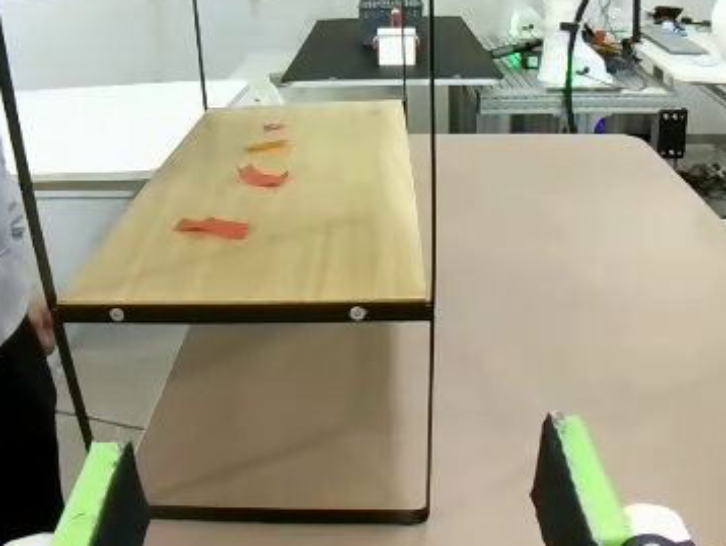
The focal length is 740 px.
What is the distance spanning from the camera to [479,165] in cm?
101.2

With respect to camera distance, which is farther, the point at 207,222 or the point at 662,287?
the point at 662,287

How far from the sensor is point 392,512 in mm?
444

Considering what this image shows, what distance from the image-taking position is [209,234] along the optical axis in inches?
17.41

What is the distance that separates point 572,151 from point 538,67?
1.246 metres

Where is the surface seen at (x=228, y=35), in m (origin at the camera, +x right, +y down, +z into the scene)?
(-0.660, -1.181, 3.485)

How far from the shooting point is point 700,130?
369.6cm

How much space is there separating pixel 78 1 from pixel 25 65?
1.689 ft

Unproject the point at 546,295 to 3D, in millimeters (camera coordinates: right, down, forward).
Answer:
(177, 23, 693)

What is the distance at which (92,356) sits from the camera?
2.177 metres

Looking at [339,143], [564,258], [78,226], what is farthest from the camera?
[78,226]

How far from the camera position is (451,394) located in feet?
1.837

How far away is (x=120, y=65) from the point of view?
2.844 meters

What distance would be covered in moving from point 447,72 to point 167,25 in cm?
193.0

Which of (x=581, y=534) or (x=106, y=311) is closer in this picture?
(x=581, y=534)

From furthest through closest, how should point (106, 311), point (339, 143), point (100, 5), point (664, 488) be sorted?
point (100, 5) → point (339, 143) → point (664, 488) → point (106, 311)

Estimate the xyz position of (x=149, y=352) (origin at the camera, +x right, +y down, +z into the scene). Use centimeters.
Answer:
(-65.8, 25.1, 220.5)

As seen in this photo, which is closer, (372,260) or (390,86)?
(372,260)

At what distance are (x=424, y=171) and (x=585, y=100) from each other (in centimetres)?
115.1

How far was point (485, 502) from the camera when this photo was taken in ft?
1.503

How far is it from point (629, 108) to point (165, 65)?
2.295 metres

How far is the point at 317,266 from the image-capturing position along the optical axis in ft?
1.318

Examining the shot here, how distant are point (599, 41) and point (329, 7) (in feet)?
5.415
